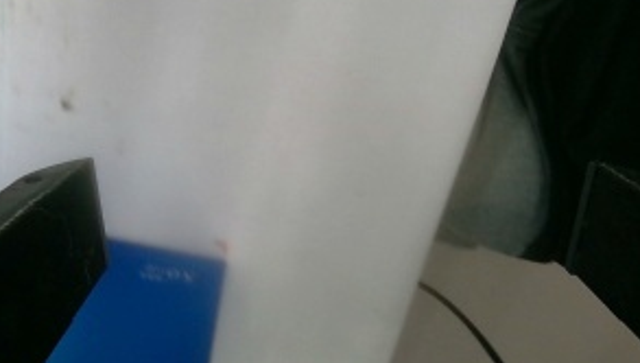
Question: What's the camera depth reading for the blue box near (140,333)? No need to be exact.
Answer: From where the picture was taken, the blue box near (140,333) is about 249 mm away.

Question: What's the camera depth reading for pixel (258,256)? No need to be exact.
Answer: From where the picture was taken, pixel (258,256) is about 339 mm away.

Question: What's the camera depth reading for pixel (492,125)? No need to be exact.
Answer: From where the picture was taken, pixel (492,125) is about 428 mm away.

